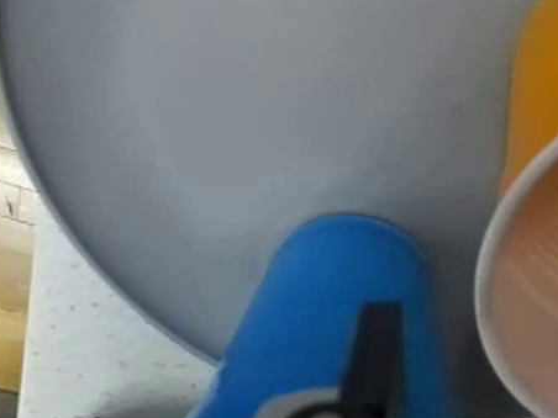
(1) Tell me the distance from the viewpoint to point <77, 57>. Report lengths in centimetres. Digits only.
Solution: 29.9
(2) Checking: how far is point <68, 4> from my camera right now? Report lengths in centimetres. Digits only.
Solution: 29.1
(3) Give me the depth of point <452, 300>. Report lengths in centimetres. Digits only.
Solution: 31.9
(4) Report the depth value at point <326, 157>. Report lengths in centimetres. Digits only.
Solution: 30.0
(5) What's the range from the camera to point <101, 221>? Report lengths in centimetres. Digits only.
Solution: 32.6
